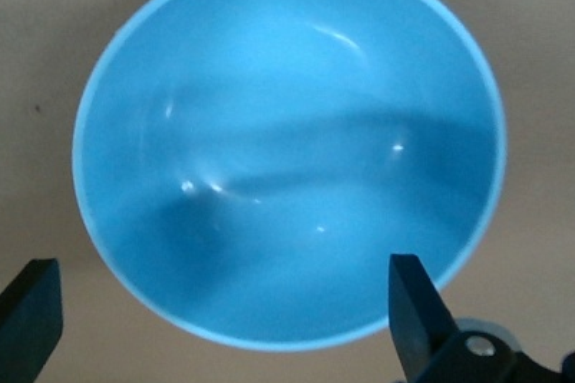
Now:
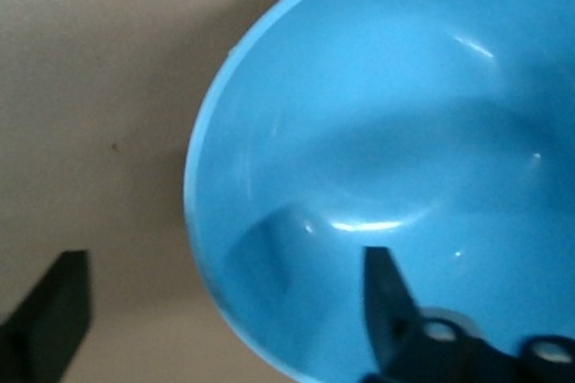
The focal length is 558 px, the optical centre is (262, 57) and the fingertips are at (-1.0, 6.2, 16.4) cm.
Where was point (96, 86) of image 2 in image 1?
[24, 53]
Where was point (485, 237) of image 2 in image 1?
[347, 215]
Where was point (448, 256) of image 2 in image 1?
[311, 230]
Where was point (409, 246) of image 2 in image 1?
[279, 218]
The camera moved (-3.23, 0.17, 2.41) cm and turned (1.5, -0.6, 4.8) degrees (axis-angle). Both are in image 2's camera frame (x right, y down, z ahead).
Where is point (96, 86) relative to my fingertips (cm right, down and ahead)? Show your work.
In image 1: (24, 53)
Lens distortion: small
Without the rotation = (24, 53) rotated by (-1.5, 0.6, -4.8) degrees = (32, 87)
Disparity in x = 32 - 96 = -64 px
Pixels from centre = 32 - 262 = -230 px
Depth = (focal length * move right - pixels from centre * move ahead) / disparity = (558 * (-3.23) - (-230) * 2.41) / (-64) = (-1802.34 - (-554.3)) / (-64) = -1248.04 / (-64) = 19.5 cm
Right of the camera = (x - centre x) * depth / focal length = (96 - 262) * 19.5 / 558 = -5.8 cm
Down from the camera = (y - centre y) * depth / focal length = (86 - 57) * 19.5 / 558 = 1.0 cm
Offset = (right, down, depth) - fingertips = (-5.8, 1.0, 19.5) - (-1.0, 6.2, 16.4) = (-4.8, -5.2, 3.1) cm
Between the fingers? no
